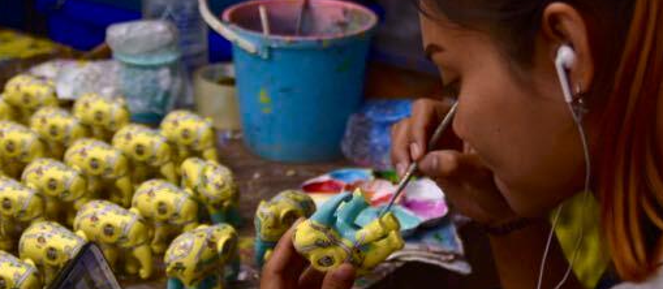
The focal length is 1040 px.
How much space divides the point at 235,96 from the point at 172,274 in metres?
0.67

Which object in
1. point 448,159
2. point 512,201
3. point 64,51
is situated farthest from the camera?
point 64,51

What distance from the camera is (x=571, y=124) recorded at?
881mm

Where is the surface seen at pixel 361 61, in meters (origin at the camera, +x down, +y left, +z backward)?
(-0.14, -0.05, -1.76)

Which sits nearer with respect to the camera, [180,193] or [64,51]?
[180,193]

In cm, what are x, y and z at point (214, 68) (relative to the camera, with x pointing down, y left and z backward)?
(-14, 22, -198)

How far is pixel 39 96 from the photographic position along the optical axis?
1751mm

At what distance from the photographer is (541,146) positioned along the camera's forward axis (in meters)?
0.90

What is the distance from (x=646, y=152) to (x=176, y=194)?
0.70 metres

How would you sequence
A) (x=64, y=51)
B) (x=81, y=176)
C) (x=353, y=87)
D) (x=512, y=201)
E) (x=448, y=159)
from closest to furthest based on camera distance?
1. (x=512, y=201)
2. (x=448, y=159)
3. (x=81, y=176)
4. (x=353, y=87)
5. (x=64, y=51)

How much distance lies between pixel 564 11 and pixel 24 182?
0.89 metres

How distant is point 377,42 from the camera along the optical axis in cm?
230

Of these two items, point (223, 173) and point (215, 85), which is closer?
point (223, 173)

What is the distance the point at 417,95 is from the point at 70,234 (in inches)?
40.7

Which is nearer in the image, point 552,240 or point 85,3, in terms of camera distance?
point 552,240

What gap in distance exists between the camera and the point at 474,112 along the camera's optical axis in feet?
2.98

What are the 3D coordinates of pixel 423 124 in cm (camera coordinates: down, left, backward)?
(-3, -12, -131)

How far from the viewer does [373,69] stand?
2.24 meters

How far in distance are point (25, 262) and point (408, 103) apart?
861 millimetres

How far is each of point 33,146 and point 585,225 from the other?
31.8 inches

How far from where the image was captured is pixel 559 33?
0.84 metres

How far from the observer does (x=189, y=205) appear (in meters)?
1.38

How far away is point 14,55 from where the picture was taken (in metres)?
2.17
